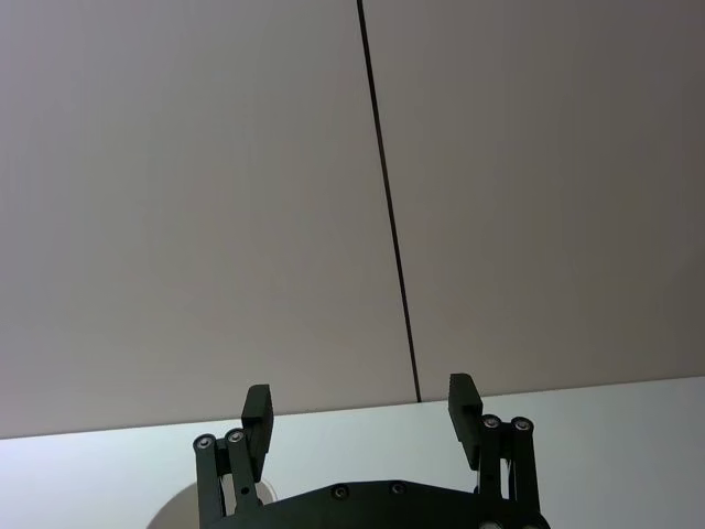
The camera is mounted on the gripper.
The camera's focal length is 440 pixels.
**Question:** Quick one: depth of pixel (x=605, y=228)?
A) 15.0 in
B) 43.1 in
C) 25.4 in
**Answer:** A)

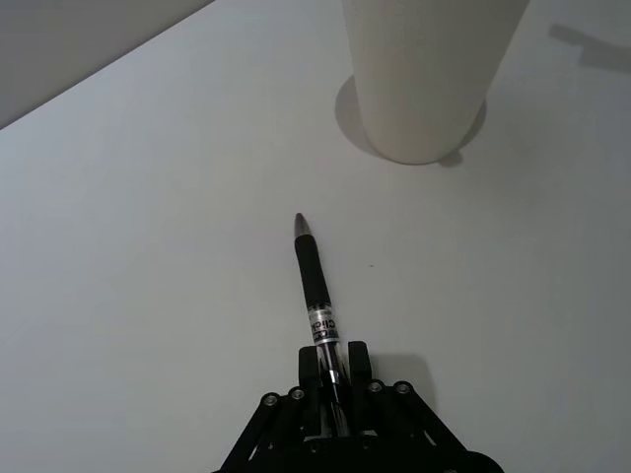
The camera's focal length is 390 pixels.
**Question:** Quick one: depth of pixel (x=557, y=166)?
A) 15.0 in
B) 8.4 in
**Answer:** B)

